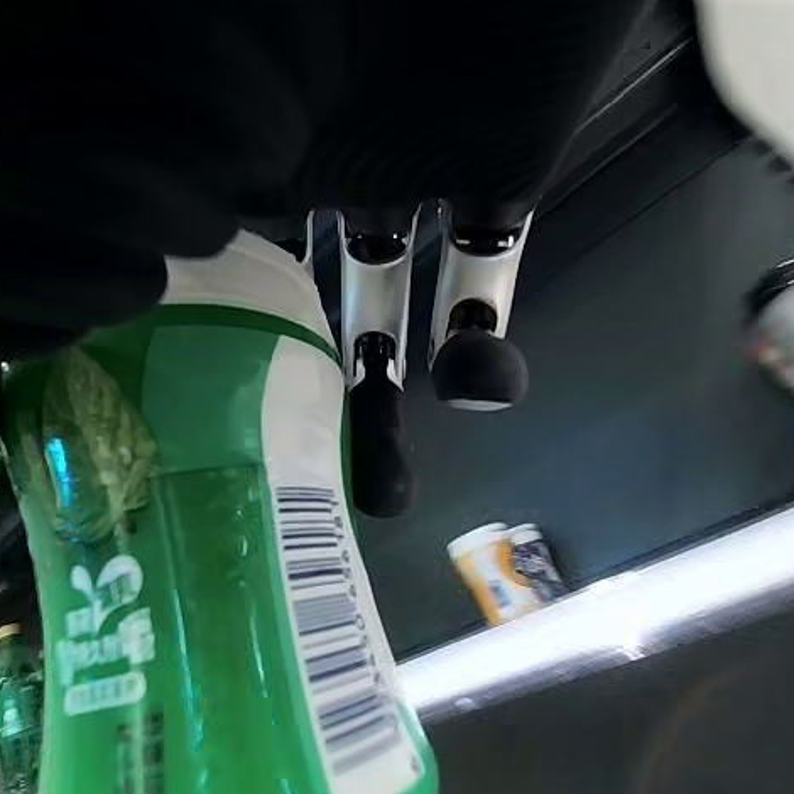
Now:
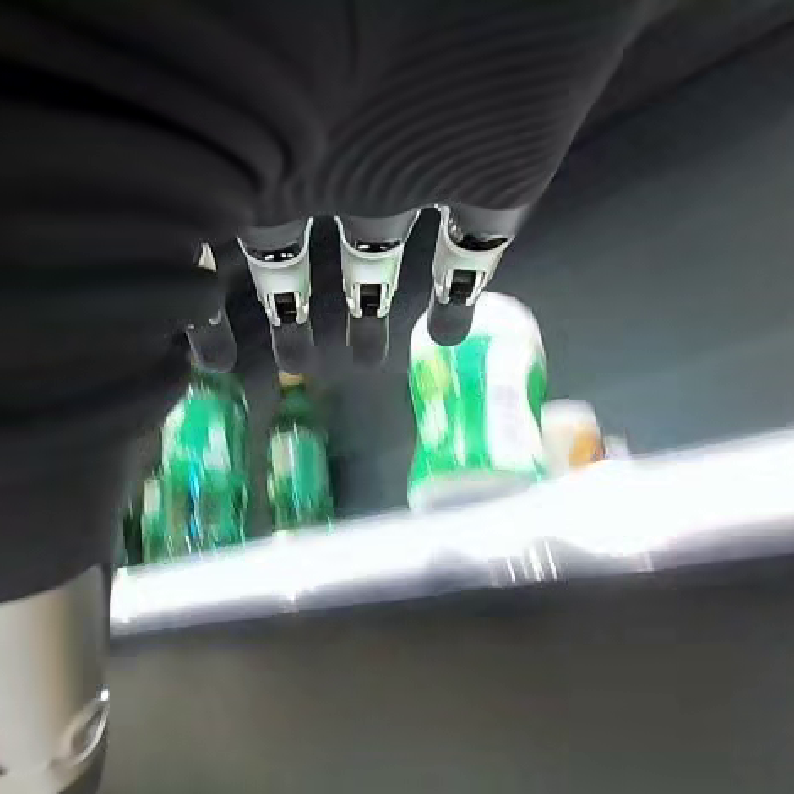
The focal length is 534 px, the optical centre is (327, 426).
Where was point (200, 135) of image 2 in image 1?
on the gripper
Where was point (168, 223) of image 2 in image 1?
on the gripper
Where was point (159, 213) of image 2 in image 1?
on the gripper
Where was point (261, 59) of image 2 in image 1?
on the gripper
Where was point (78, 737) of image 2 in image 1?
on the gripper
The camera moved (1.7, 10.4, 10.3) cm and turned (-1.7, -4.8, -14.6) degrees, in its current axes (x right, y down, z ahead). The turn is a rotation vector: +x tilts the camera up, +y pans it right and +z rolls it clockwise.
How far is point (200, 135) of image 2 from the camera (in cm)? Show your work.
In image 1: it moves with the camera, so can't triangulate
Estimated depth ≈ 5.2 cm
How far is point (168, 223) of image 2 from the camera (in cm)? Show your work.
In image 1: it moves with the camera, so can't triangulate
Estimated depth ≈ 5.6 cm
